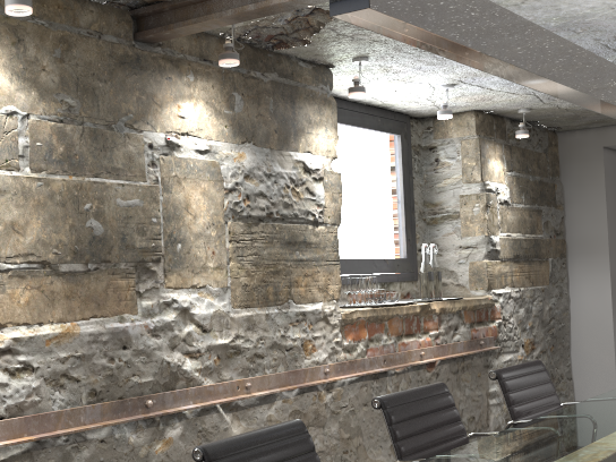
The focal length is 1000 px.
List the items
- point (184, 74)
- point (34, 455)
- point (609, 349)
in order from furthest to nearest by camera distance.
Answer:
point (609, 349), point (184, 74), point (34, 455)

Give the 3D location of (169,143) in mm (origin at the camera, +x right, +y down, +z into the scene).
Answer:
(-487, -308, 3506)

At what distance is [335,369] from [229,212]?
0.93m

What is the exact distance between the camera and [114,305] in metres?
3.24

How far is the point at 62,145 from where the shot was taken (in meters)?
3.09

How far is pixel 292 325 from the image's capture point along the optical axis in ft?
13.4

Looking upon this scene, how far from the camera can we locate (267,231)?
13.1ft

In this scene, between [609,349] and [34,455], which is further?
[609,349]

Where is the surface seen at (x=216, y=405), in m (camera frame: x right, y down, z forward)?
(-0.33, 0.64, 3.63)

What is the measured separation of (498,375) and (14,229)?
6.31ft

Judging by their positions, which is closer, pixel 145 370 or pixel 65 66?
pixel 65 66

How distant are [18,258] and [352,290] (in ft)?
6.96

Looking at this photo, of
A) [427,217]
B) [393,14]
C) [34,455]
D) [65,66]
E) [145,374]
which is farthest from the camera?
[427,217]

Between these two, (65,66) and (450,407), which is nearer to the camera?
(65,66)

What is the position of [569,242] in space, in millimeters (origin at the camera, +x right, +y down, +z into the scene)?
(1767, 83, 6974)

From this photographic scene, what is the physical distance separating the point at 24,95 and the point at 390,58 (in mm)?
1887

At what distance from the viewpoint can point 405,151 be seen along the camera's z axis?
5.86 meters

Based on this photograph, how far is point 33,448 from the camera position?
9.47 ft

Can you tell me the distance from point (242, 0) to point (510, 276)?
336 cm

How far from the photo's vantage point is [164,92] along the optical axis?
139 inches

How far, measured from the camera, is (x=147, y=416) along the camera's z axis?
3227 millimetres

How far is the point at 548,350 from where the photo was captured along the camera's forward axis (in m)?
6.57

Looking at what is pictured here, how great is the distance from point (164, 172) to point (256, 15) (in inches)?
25.5
